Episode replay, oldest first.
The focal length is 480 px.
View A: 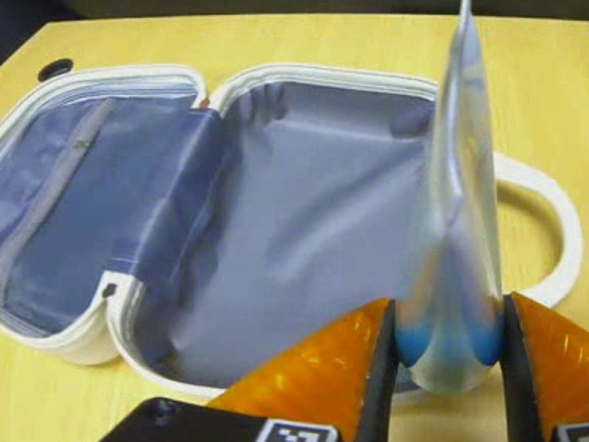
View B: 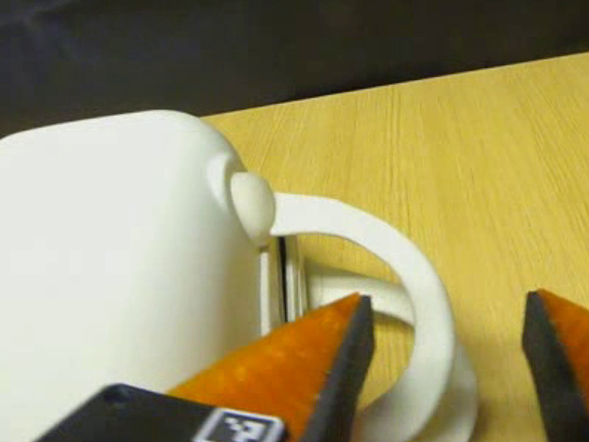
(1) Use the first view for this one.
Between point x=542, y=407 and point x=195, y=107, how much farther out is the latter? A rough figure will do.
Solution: Approximately 11 inches
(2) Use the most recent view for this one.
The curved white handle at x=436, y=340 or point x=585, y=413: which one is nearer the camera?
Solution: Point x=585, y=413
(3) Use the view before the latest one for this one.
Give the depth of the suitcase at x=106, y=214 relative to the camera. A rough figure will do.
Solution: Approximately 13 inches
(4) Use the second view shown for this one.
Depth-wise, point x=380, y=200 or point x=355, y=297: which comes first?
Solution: Point x=355, y=297
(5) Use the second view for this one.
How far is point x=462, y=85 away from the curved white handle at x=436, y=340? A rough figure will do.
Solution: Approximately 13 inches
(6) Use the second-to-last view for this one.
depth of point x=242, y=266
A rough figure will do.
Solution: Approximately 13 inches
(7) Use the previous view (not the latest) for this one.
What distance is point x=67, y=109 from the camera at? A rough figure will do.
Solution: Approximately 16 inches
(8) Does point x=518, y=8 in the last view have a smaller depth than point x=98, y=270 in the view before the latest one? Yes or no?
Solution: No
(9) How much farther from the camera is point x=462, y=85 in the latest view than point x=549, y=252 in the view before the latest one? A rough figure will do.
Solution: 4 inches
